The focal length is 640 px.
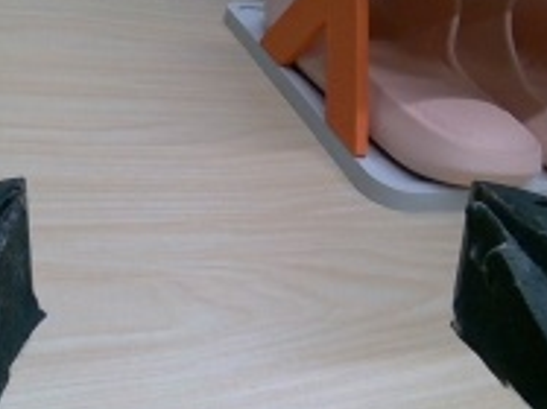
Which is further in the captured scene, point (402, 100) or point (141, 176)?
point (402, 100)

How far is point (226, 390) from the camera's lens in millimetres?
217

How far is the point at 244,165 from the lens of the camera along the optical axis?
335 millimetres

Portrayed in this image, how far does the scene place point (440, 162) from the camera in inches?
13.32

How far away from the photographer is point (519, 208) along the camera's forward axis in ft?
0.32

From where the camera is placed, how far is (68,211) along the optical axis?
267mm

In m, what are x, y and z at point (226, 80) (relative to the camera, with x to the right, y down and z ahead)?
(-0.032, -0.082, 0.414)

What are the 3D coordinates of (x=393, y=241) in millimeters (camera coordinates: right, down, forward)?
(57, 17, 317)

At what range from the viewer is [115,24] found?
44.1cm

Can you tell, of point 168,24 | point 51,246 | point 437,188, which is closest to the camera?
point 51,246

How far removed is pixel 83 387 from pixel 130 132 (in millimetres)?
162

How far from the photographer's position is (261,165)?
0.34 m

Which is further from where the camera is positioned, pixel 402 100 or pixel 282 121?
pixel 282 121

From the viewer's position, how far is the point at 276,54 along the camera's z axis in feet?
1.39

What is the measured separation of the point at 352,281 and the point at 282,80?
0.18 metres

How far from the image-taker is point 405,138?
1.135ft

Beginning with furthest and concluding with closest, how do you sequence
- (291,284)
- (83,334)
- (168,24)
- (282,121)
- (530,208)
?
(168,24)
(282,121)
(291,284)
(83,334)
(530,208)

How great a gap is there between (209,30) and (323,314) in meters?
0.29

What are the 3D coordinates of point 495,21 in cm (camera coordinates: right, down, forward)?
(13.6, -11.4, 41.1)

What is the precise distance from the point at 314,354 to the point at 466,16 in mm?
273

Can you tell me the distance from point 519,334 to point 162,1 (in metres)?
0.47

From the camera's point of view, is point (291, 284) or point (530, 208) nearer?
point (530, 208)

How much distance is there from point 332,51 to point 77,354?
23.1 centimetres
